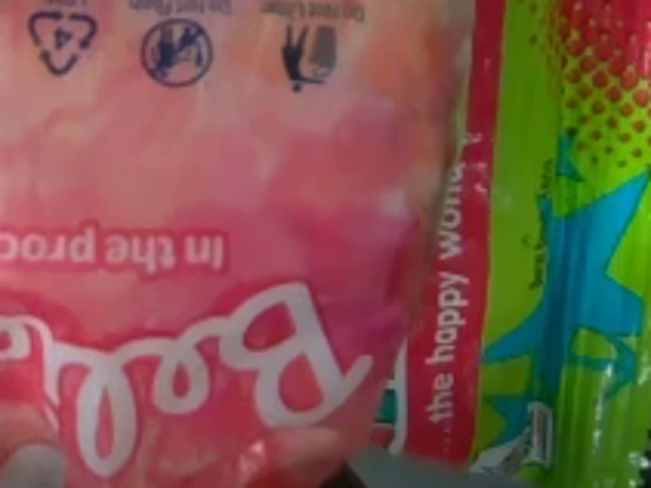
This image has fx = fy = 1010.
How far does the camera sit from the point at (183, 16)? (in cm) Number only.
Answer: 6.9
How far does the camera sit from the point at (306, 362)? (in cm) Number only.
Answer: 7.8
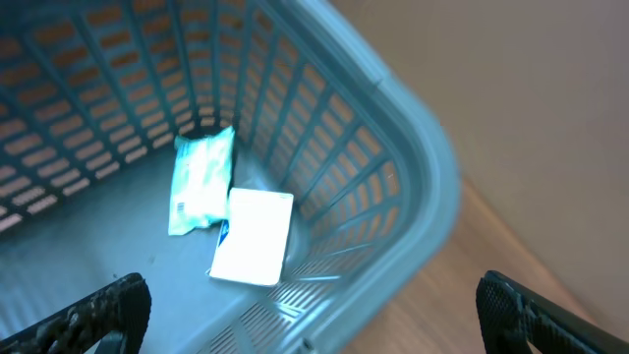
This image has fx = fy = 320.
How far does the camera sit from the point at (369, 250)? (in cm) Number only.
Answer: 20.9
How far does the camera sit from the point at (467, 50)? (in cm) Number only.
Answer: 43.6
